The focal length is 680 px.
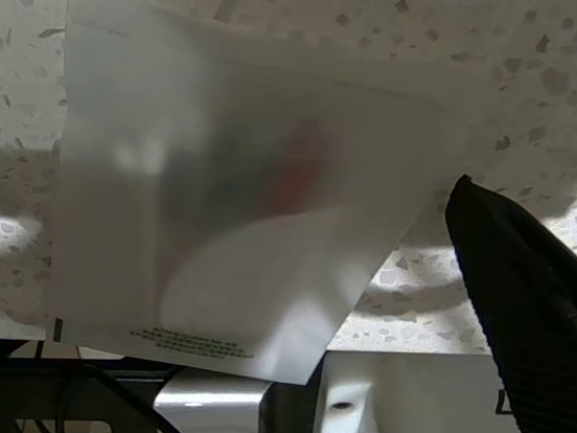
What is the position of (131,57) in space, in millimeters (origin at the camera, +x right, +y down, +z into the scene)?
(-25, -25, 106)

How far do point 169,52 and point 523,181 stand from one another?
72 millimetres

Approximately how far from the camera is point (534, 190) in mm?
140

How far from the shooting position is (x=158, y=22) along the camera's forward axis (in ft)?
0.336

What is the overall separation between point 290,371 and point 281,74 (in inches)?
3.30

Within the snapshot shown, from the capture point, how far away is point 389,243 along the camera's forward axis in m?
0.141

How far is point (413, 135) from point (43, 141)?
0.217 ft

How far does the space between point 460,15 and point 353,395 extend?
9.73 inches

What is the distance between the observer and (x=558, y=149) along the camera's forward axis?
5.21 inches

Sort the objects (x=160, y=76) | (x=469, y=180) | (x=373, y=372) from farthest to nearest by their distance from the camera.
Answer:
(x=373, y=372) > (x=469, y=180) > (x=160, y=76)

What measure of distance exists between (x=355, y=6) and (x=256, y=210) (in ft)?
0.131

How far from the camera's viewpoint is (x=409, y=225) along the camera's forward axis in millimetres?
140

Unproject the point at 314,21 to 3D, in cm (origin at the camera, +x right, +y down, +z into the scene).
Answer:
(0.3, -3.0, 10.9)

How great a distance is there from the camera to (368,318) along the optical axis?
166 millimetres

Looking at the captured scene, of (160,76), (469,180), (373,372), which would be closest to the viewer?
(160,76)

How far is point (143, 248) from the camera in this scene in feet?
0.447

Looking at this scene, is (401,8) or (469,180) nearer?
(401,8)

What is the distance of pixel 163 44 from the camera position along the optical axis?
0.105 metres

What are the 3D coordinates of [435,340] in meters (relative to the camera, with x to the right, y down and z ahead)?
(0.034, 0.030, 0.174)

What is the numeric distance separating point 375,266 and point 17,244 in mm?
76

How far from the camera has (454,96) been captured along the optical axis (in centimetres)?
11.9

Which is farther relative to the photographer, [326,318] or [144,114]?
[326,318]
